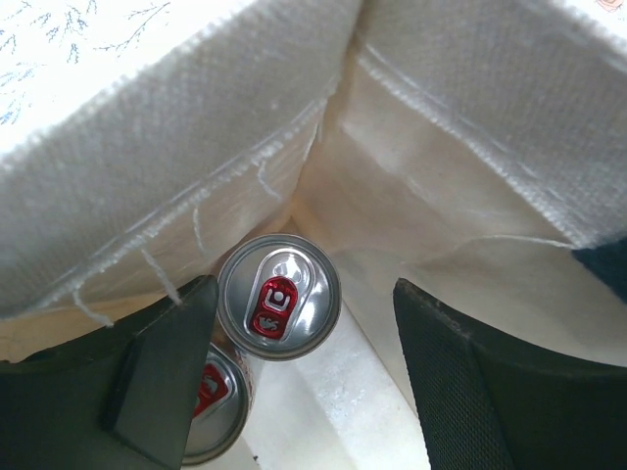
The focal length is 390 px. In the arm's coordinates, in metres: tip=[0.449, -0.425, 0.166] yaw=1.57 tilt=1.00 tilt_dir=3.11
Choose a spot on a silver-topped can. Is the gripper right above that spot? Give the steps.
Silver-topped can: at (279, 303)
Where the gripper would land: (301, 284)
Error right in the image ≈ -0.009 m
Error up in the image ≈ -0.007 m
Image right, in the arm's axes = (cos(yaw), sin(yaw)) = (cos(1.57), sin(1.57)) = (0.001, 1.000)
Image up, in the arm's axes = (-sin(yaw), cos(yaw)) = (-1.000, 0.001)
Move = error right × image right + error up × image up = -0.009 × (0.001, 1.000) + (-0.007) × (-1.000, 0.001) = (0.007, -0.009) m
New position = tip + move = (0.449, -0.425) + (0.007, -0.009) = (0.456, -0.434) m
Distance to move = √(0.007² + (-0.009)²) = 0.011 m
Lined up (within 0.02 m)? 0.011 < 0.02, so yes
